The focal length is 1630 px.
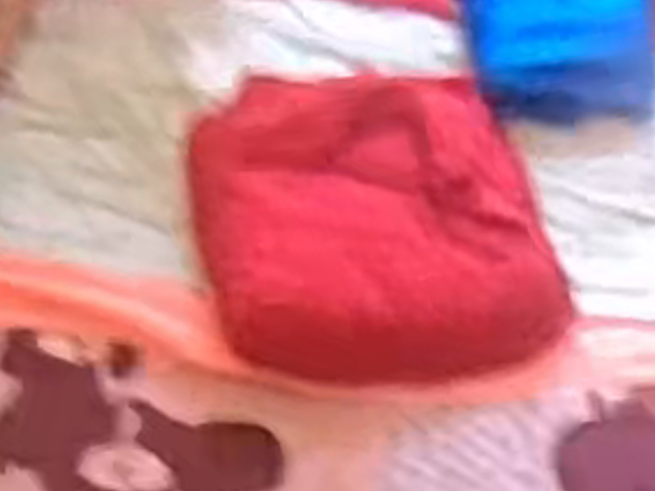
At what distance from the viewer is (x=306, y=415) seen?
1101mm

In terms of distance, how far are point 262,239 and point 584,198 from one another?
0.259 metres

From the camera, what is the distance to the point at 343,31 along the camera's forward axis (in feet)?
4.354

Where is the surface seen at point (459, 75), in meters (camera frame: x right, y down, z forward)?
(0.103, -0.133, 1.288)

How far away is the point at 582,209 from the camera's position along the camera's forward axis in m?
1.234

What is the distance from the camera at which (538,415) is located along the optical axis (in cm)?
110.7

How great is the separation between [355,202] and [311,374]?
0.428 ft

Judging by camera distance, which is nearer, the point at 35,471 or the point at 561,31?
the point at 35,471

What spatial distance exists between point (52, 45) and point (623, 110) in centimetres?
45.6

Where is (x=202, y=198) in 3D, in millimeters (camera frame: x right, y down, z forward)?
(-92, -35, 1195)

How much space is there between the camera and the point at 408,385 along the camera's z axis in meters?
1.096

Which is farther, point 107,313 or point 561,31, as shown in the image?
point 561,31

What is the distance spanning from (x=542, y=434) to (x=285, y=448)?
17.1cm

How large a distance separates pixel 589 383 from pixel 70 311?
36.7 centimetres

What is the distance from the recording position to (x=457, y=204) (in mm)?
1154

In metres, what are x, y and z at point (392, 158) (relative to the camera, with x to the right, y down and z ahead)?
(0.046, -0.062, 1.170)

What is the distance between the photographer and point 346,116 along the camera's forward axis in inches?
47.00

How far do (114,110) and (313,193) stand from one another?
20.2 centimetres

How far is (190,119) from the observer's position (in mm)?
1266

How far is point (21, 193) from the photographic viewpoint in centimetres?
122.1

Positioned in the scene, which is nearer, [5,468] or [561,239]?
[5,468]
